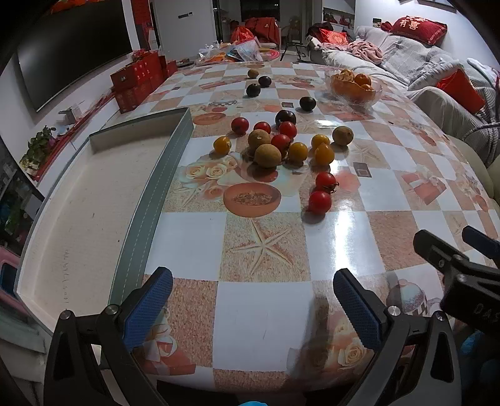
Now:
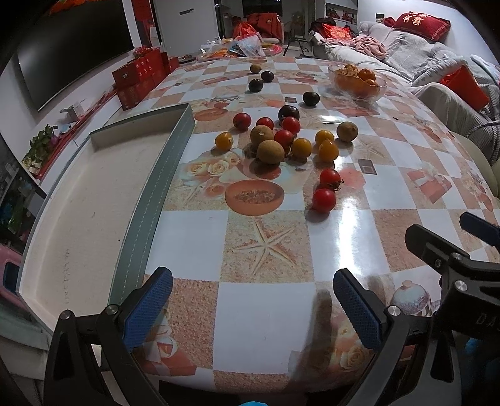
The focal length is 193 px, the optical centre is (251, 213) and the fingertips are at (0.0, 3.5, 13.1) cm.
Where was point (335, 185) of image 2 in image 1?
[331, 187]
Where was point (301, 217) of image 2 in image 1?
[297, 219]
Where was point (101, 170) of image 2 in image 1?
[100, 171]
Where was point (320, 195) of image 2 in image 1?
[316, 198]
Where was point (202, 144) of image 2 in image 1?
[201, 147]
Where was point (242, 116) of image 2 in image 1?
[240, 121]
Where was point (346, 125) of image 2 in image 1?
[341, 130]
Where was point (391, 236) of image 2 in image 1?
[386, 237]
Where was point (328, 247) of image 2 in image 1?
[324, 247]
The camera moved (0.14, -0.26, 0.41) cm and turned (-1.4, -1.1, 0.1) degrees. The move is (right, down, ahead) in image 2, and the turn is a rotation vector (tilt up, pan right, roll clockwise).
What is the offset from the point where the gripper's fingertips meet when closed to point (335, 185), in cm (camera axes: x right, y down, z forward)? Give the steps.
In image 1: (331, 187)
Lens distortion: small
Corrected for the turn = (331, 187) rotated by (1.4, 1.1, -0.1) degrees = (336, 182)
Disparity in y = 182 − 185 = -3 px, too small to triangulate
Depth ≈ 15.8 cm
Right of the camera ≈ 7.4 cm
Down from the camera ≈ -2.5 cm
Offset = (right, down, depth) − fingertips = (7.4, -2.5, 15.8) − (0.0, 3.5, 13.1) = (7.4, -6.0, 2.7) cm
If I closed now, would that point be between the fingertips? no
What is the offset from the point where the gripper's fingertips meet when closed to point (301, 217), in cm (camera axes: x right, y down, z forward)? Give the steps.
In image 1: (297, 219)
Lens distortion: small
Corrected for the turn = (297, 219) rotated by (1.4, 1.1, -0.1) degrees = (301, 214)
Disparity in y = 214 − 217 = -3 px, too small to triangulate
Depth ≈ 15.5 cm
Right of the camera = (x − centre x) × depth / focal length = (301 − 251) × 15.5 / 193 = 4.0 cm
Down from the camera = (y − centre y) × depth / focal length = (217 − 213) × 15.5 / 193 = 0.3 cm
Offset = (right, down, depth) − fingertips = (4.0, 0.3, 15.5) − (0.0, 3.5, 13.1) = (4.0, -3.2, 2.4) cm
If I closed now, would that point be between the fingertips? no
